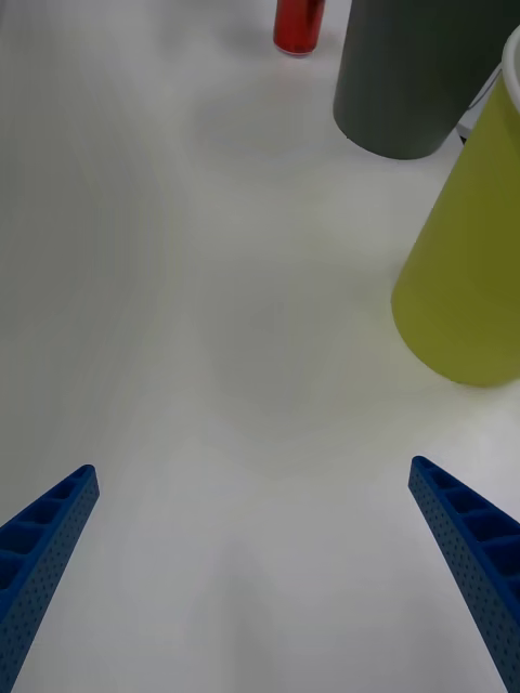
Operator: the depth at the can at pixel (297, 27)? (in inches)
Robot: Approximately 23.1 inches.
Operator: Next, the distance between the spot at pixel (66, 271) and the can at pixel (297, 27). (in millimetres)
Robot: About 484 millimetres.
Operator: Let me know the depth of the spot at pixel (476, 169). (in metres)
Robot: About 0.276 metres from the camera.
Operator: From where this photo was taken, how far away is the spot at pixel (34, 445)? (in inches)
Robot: The spot at pixel (34, 445) sits about 12.6 inches away.
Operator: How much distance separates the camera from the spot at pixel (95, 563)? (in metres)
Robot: Around 0.290 metres.
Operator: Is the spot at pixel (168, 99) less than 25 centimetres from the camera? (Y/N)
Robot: N
